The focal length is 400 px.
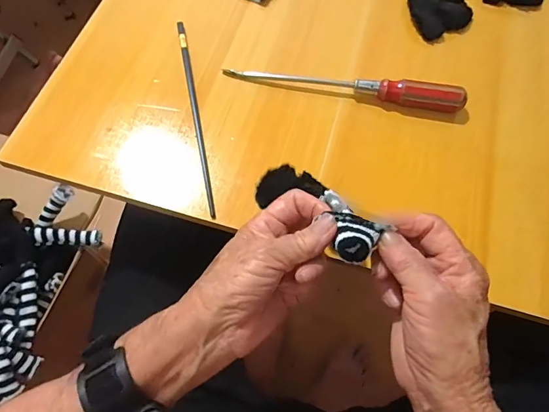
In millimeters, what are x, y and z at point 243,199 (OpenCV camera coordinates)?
(-28, -6, 366)

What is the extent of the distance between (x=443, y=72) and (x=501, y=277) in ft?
0.738

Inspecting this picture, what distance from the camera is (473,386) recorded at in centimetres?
23.2

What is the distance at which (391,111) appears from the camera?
410 millimetres

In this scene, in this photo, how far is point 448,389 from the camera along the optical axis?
23.4 cm

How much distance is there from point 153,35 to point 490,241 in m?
0.402

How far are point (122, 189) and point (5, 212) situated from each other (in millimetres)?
355

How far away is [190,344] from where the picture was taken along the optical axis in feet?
0.839

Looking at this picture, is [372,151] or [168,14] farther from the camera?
[168,14]

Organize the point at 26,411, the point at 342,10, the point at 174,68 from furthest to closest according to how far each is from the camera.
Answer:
the point at 342,10
the point at 174,68
the point at 26,411

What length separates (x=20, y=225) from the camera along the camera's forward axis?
0.578 meters

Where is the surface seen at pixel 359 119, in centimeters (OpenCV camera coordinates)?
(8.6, -8.7, 40.6)

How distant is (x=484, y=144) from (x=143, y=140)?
336 mm

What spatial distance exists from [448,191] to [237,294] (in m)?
0.237

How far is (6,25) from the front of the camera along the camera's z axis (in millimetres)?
1171

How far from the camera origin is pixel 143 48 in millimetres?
436

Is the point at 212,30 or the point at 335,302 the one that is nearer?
the point at 212,30

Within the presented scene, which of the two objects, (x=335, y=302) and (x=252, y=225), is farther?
(x=335, y=302)

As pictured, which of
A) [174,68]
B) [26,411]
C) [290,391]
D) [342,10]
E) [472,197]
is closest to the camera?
[26,411]

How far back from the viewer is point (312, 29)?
45.6 centimetres

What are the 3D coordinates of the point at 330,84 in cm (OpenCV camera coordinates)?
(6.0, -12.9, 42.5)

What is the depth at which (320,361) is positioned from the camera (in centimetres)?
75.8

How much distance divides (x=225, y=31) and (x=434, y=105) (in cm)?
24.1
